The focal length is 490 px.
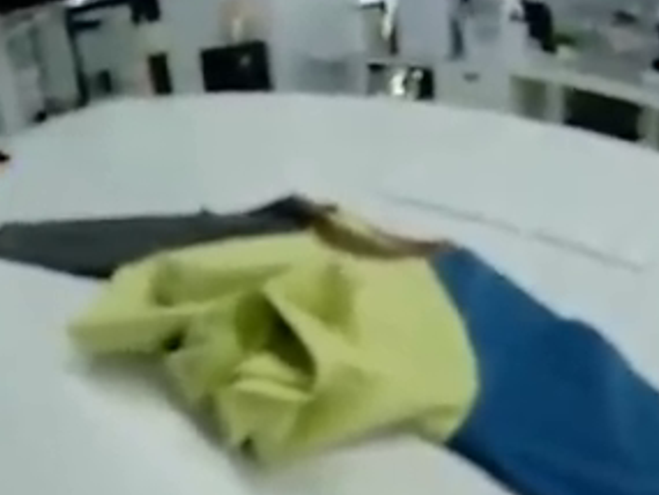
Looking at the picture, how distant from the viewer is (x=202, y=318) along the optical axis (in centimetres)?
25.5

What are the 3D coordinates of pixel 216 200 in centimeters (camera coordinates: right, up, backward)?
(-13.0, 5.7, -55.2)

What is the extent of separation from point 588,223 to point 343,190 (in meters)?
0.279

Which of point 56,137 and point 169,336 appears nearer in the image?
point 169,336

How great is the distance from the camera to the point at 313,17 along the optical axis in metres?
2.878

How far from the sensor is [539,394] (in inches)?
9.78

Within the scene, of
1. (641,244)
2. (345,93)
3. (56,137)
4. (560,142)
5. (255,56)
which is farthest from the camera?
(345,93)

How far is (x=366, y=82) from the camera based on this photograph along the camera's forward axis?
323.3 centimetres

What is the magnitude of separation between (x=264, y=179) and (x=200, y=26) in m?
2.761

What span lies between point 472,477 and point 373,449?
0.051 meters

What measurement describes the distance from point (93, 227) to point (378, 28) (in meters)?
2.498

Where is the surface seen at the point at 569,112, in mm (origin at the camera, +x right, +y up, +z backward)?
(1604, 945, -2875)

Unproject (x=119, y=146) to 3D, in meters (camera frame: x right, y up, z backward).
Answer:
(-0.417, 0.218, -0.910)

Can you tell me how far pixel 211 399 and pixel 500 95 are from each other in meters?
2.315

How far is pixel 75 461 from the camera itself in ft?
0.693

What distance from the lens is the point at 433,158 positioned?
0.679m

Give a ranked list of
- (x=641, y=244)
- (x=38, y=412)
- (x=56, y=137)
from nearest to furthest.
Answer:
1. (x=38, y=412)
2. (x=641, y=244)
3. (x=56, y=137)

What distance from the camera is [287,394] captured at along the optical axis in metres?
0.204

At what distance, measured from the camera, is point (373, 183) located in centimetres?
57.8

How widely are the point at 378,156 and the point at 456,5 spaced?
205.5cm

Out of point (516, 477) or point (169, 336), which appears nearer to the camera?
point (516, 477)

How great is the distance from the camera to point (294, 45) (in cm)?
280.3

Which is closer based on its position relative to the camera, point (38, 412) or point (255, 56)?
point (38, 412)
